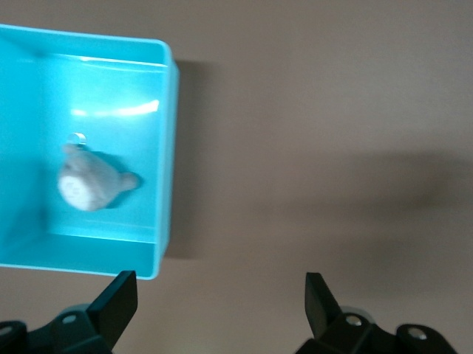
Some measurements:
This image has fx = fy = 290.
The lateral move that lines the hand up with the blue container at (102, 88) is 20.8 centimeters left.
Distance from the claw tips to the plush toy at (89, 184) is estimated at 32.4 centimeters.
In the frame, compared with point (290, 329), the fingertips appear higher.
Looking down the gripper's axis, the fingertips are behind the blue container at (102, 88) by 30.7 centimeters.
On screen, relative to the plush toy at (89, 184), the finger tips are lower.
